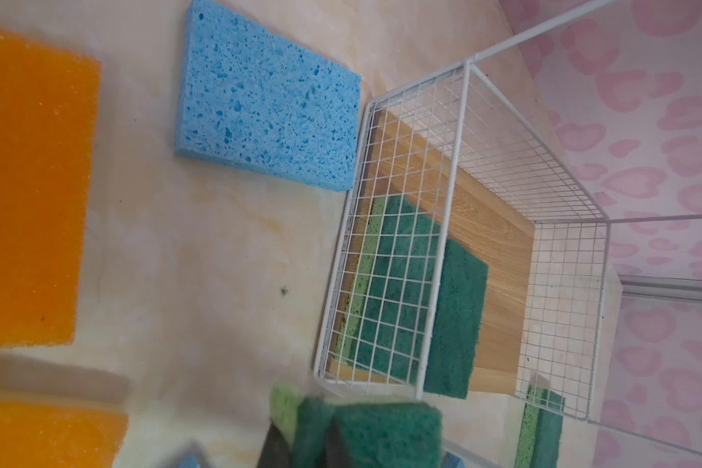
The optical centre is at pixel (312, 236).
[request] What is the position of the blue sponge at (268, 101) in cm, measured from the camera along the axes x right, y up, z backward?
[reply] (-2.0, 7.5, -20.0)
